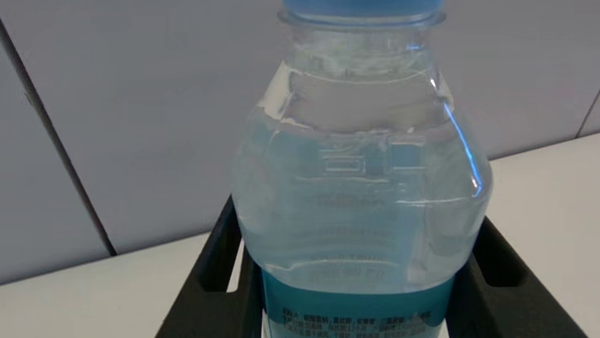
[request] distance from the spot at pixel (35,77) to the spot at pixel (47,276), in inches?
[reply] Approximately 5.0 in.
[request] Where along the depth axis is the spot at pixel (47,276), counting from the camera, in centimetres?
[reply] Approximately 23.3 cm.
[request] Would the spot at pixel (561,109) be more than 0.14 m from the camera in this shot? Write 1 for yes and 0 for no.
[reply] 1
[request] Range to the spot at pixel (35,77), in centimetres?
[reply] Approximately 17.8 cm.
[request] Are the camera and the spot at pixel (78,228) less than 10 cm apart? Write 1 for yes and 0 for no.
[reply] 0
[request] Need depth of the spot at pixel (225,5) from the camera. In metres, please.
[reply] Approximately 0.187 m.
